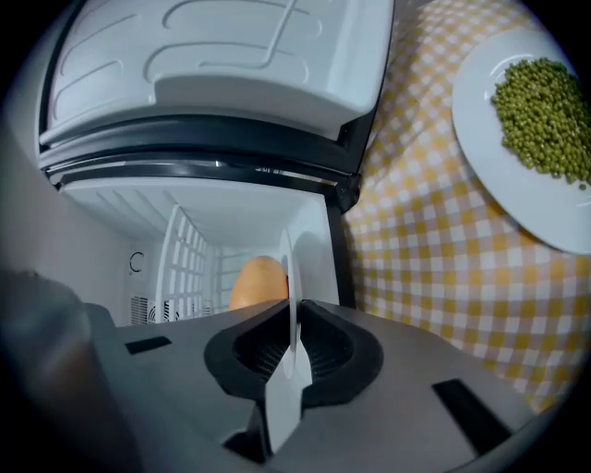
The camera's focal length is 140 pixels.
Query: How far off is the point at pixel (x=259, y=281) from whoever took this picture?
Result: It's about 12.2 cm away.
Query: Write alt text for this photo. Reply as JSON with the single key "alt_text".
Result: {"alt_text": "Wrist-camera view of an open white container with a rounded orange object inside, next to a checkered cloth"}
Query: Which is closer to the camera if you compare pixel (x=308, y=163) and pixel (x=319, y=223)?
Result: Pixel (x=308, y=163) is closest.
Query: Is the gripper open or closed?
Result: It looks closed.
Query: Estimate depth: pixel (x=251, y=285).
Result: The depth is 12.0 cm.
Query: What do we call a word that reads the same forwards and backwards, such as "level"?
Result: It is called a palindrome.
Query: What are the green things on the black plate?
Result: The plate is white; they look like peas or beans.
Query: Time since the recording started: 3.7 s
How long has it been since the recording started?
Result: 3.7 s
